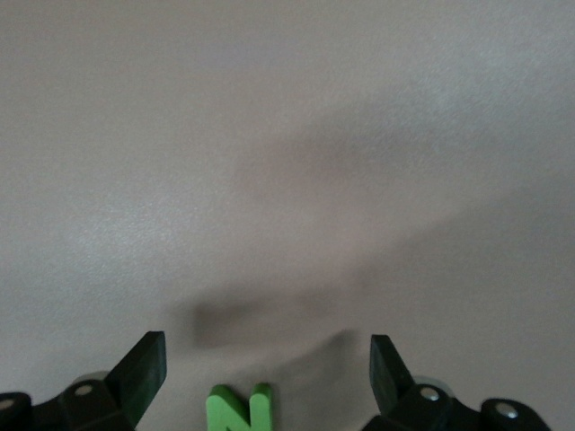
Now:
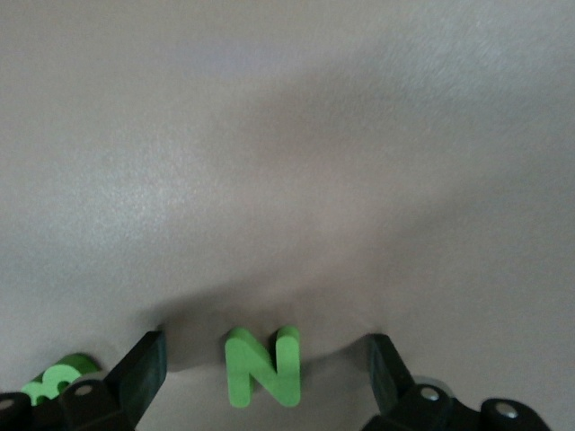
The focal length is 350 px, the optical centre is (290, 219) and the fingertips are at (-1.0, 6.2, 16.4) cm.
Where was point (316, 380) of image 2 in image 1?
[287, 426]
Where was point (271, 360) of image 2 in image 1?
[246, 416]
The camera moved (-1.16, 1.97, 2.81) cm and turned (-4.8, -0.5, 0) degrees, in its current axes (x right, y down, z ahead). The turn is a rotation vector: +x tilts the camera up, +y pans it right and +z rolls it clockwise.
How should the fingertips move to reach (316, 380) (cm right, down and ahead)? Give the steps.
Same point in image 1: (287, 426)
Lens distortion: small
Corrected for the turn = (287, 426) rotated by (4.8, 0.5, 0) degrees = (290, 388)
Parallax in x = 290 - 316 = -26 px
Pixels from centre = 290 - 290 = 0 px
Depth = (focal length * move right - pixels from centre * move ahead) / parallax = (350 * (-1.16) - 0 * 2.81) / (-26) = (-406 - 0) / (-26) = -406 / (-26) = 15.6 cm
Right of the camera = (x - centre x) * depth / focal length = (316 - 290) * 15.6 / 350 = 1.2 cm
Down from the camera = (y - centre y) * depth / focal length = (380 - 219) * 15.6 / 350 = 7.2 cm
Offset = (right, down, depth) - fingertips = (1.2, 7.2, 15.6) - (-1.0, 6.2, 16.4) = (2.2, 1.0, -0.8) cm
Would the fingertips close on that exact spot? maybe
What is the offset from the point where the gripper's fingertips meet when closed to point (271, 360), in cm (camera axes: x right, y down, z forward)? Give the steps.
Same point in image 1: (246, 416)
Lens distortion: small
Corrected for the turn = (246, 416) rotated by (4.8, 0.5, 0) degrees = (251, 379)
Parallax in x = 251 - 271 = -20 px
Pixels from centre = 251 - 290 = -39 px
Depth = (focal length * move right - pixels from centre * move ahead) / parallax = (350 * (-1.16) - (-39) * 2.81) / (-20) = (-406 - (-109.59)) / (-20) = -296.41 / (-20) = 14.8 cm
Right of the camera = (x - centre x) * depth / focal length = (271 - 290) * 14.8 / 350 = -0.8 cm
Down from the camera = (y - centre y) * depth / focal length = (360 - 219) * 14.8 / 350 = 6.0 cm
Offset = (right, down, depth) - fingertips = (-0.8, 6.0, 14.8) - (-1.0, 6.2, 16.4) = (0.2, -0.2, -1.6) cm
Would the fingertips close on that exact spot? yes
